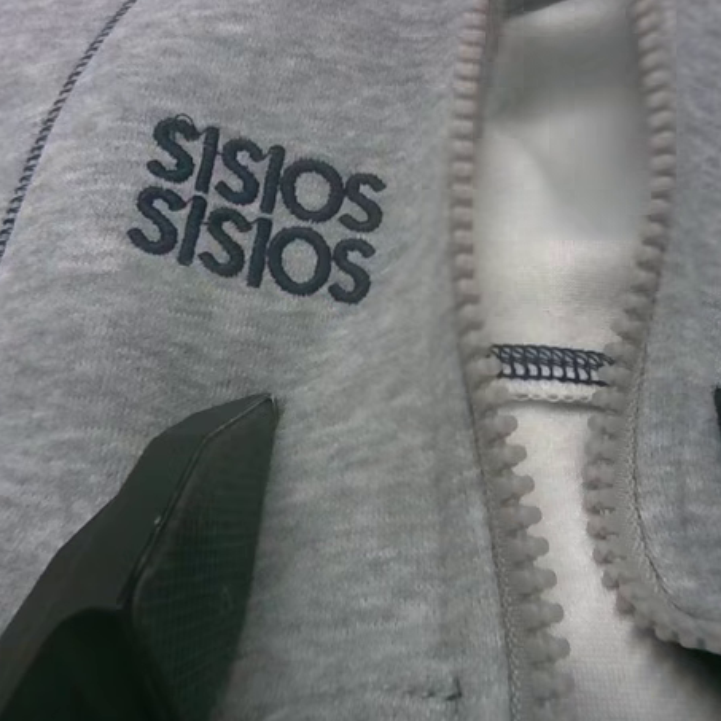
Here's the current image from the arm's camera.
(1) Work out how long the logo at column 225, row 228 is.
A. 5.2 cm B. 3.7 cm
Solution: B.
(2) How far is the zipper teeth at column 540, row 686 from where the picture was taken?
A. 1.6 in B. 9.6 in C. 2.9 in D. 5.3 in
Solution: C.
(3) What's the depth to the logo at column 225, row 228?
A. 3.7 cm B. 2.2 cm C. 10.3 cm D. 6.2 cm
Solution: C.
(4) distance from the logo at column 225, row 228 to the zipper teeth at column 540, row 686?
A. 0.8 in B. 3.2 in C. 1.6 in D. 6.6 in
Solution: B.
